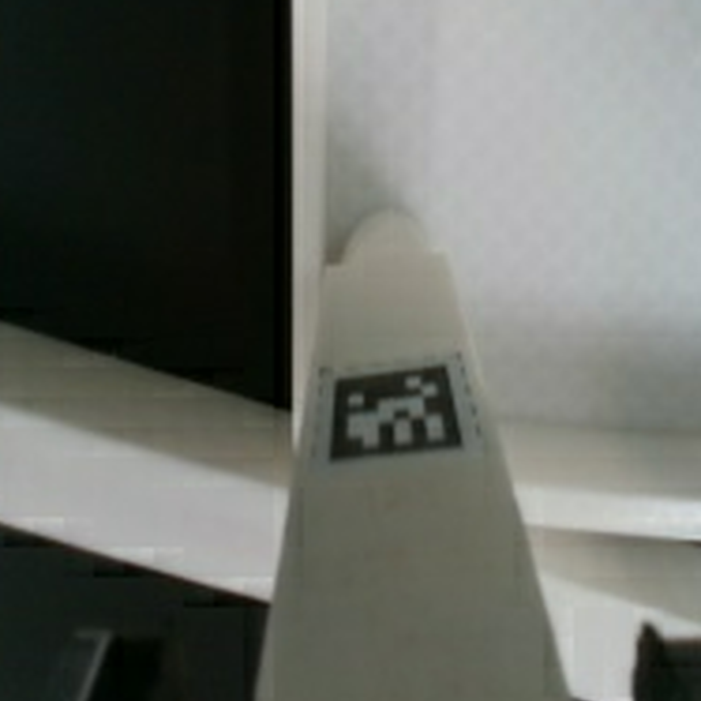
How much is the distance from the spot at (440, 54) to the spot at (253, 5)? (in inches) A rough figure will do.

2

How far away does the spot at (669, 432) sit from the point where this was shot? (in inches) A rough figure will do.

7

I'd like the distance from the camera to the spot at (537, 402). (in inches) A rough figure will do.

7

